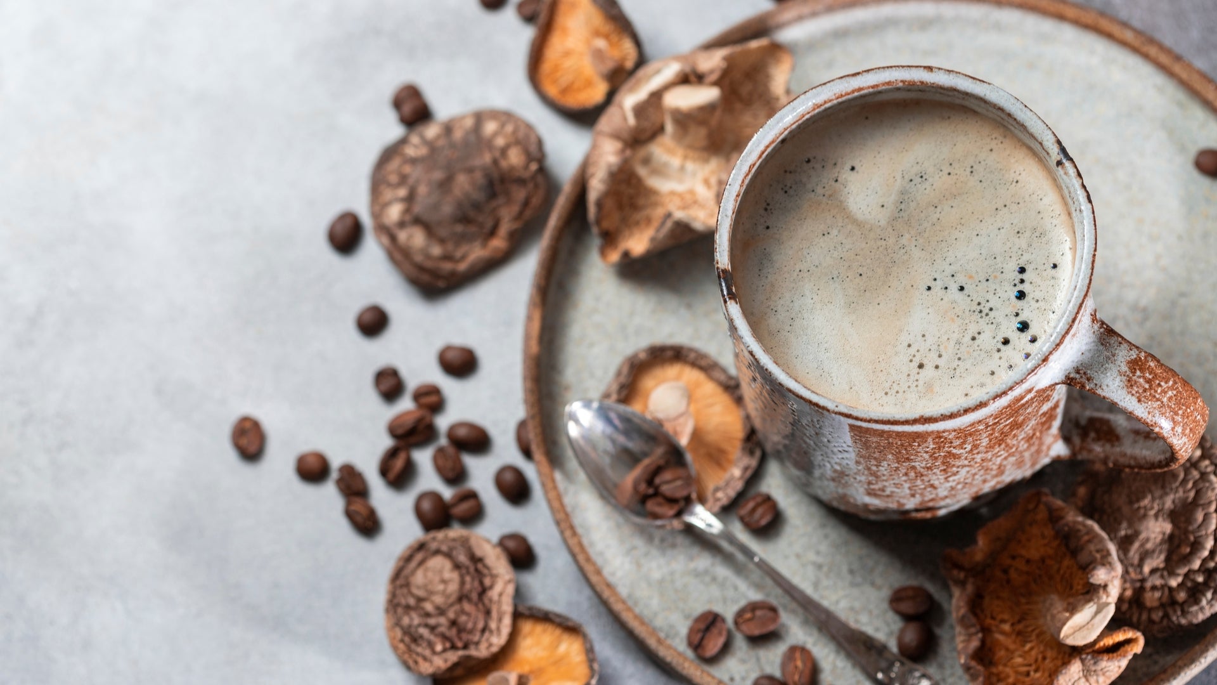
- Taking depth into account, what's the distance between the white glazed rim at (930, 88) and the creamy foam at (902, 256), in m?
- 0.038 meters.
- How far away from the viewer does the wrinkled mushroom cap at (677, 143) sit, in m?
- 0.461 meters.
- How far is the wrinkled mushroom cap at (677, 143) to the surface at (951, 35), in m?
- 0.082 meters.
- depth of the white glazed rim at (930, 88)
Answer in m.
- 0.355 meters.
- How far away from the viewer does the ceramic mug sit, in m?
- 0.348 meters.
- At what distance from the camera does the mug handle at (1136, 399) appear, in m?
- 0.343 meters.
